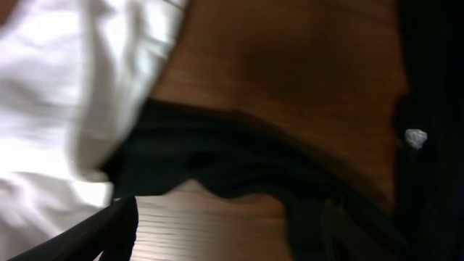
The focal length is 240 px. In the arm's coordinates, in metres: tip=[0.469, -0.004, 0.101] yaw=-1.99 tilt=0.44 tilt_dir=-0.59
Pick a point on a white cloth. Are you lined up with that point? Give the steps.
White cloth: pixel (85, 47)
Where the gripper would land: (220, 169)
Error right in the image ≈ -0.112 m
Error up in the image ≈ 0.102 m
Image right, in the arm's axes = (cos(yaw), sin(yaw)) = (cos(-1.99), sin(-1.99)) = (-0.407, -0.913)
Image up, in the arm's axes = (-sin(yaw), cos(yaw)) = (0.913, -0.407)
Move = error right × image right + error up × image up = -0.112 × (-0.407, -0.913) + 0.102 × (0.913, -0.407) = (0.139, 0.061) m
Target = tip + move = (0.469, -0.004) + (0.139, 0.061) = (0.608, 0.057) m
Distance to move = √(0.139² + 0.061²) = 0.152 m
Lined up (within 0.02 m)? 0.152 ≥ 0.02, so no
